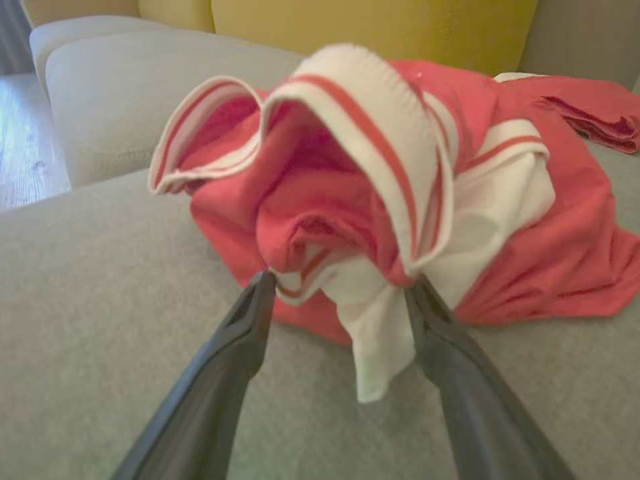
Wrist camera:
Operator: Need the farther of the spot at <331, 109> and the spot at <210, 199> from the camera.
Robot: the spot at <210, 199>
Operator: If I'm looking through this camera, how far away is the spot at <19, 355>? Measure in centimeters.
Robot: 12.0 cm
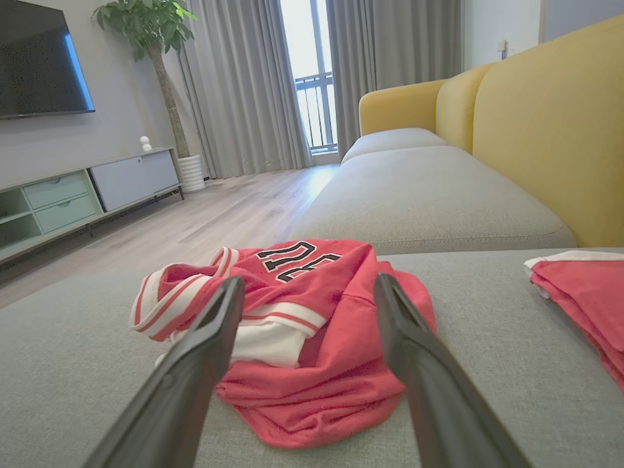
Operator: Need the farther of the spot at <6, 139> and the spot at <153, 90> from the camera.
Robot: the spot at <153, 90>
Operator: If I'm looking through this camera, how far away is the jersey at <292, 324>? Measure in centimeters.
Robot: 22.4 cm
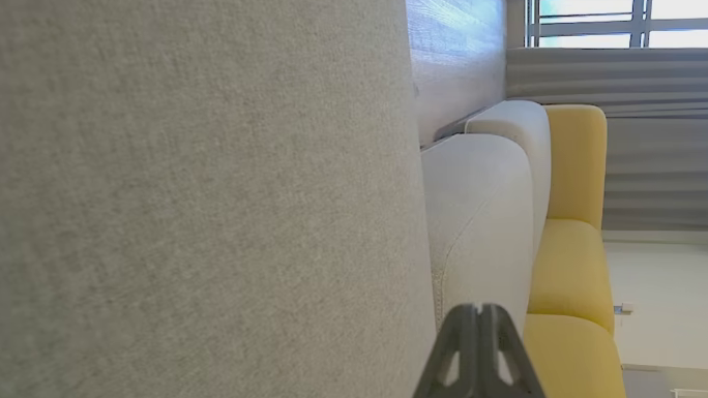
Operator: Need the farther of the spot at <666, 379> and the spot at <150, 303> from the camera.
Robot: the spot at <666, 379>
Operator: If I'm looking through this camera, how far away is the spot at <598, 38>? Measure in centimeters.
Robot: 335.2 cm
